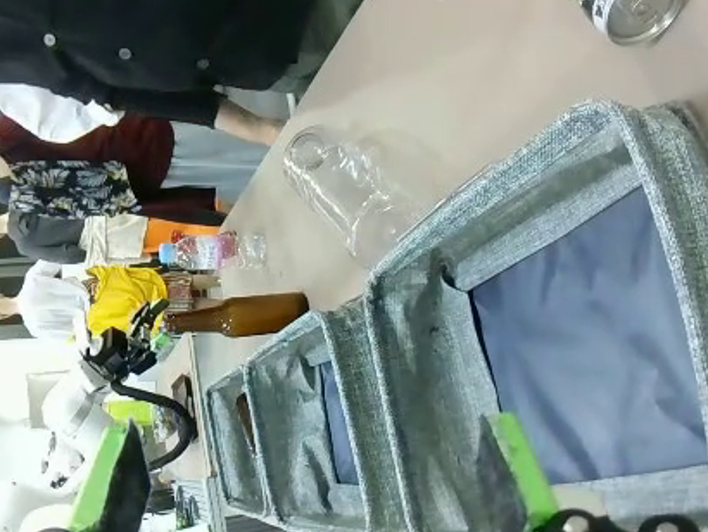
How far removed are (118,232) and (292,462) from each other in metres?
2.443

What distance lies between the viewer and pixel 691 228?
0.814 feet

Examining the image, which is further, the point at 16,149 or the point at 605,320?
the point at 16,149

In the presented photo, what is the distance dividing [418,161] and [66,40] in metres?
0.460

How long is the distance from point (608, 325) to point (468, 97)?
0.224 metres

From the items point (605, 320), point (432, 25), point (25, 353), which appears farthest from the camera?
point (25, 353)

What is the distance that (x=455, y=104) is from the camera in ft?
1.679

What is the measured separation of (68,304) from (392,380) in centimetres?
311.9

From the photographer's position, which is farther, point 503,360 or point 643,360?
point 503,360

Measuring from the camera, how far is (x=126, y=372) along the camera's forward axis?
1.111 meters

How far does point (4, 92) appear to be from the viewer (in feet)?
4.549

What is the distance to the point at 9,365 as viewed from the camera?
503.8 cm

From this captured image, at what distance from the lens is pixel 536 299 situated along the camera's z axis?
0.426m

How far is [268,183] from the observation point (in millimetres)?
967

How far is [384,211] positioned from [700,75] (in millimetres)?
376

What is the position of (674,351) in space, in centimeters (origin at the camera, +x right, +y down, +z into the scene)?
(18.1, 4.7, 31.9)

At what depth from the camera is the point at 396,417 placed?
0.474 m

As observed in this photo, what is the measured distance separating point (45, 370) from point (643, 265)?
5.682 m

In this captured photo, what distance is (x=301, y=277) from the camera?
867mm

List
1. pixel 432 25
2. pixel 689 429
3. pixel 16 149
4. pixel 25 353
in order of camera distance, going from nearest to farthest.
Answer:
pixel 689 429 < pixel 432 25 < pixel 16 149 < pixel 25 353

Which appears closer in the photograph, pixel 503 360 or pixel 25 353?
pixel 503 360

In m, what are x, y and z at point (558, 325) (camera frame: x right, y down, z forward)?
(0.139, 0.040, 0.408)

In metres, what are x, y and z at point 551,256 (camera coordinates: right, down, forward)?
(0.133, -0.006, 0.407)
